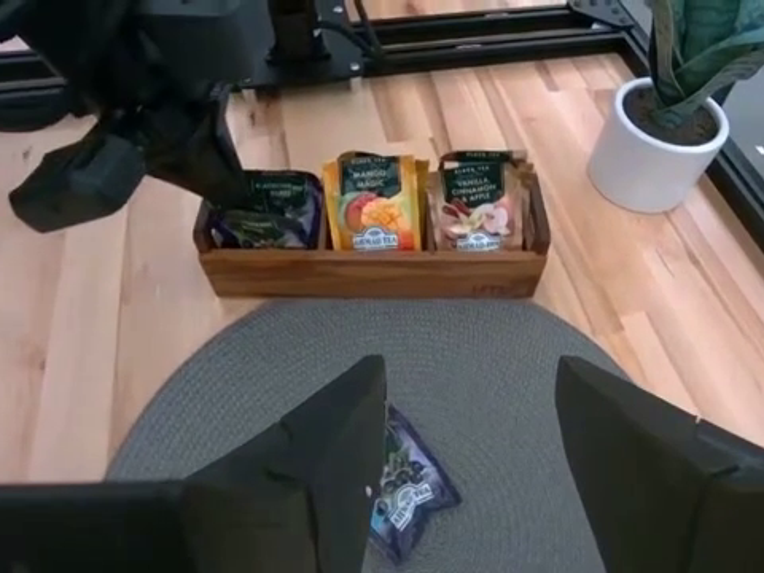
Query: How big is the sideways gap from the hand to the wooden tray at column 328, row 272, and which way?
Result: Approximately 84 mm left.
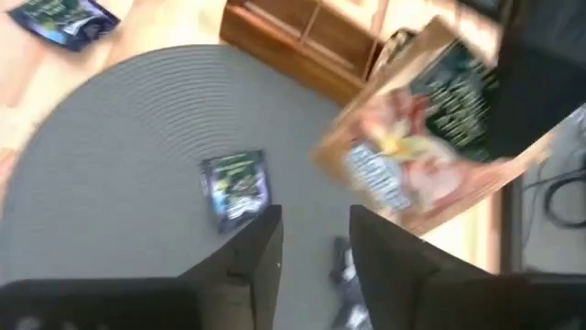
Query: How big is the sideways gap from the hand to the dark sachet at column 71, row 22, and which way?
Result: Approximately 215 mm left.
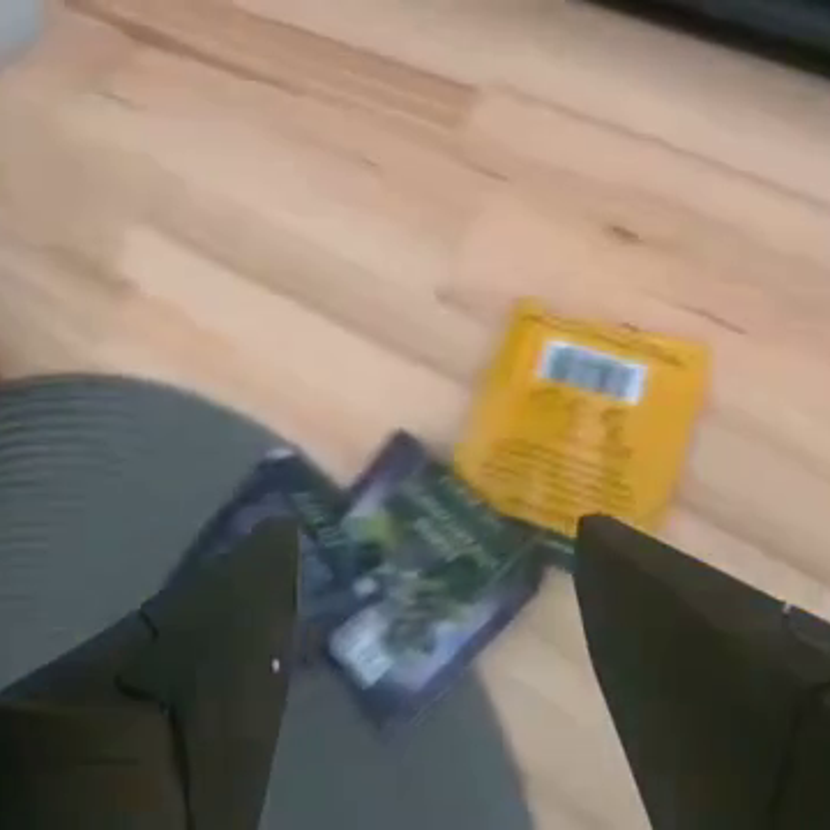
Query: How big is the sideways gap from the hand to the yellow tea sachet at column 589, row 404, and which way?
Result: Approximately 54 mm right.
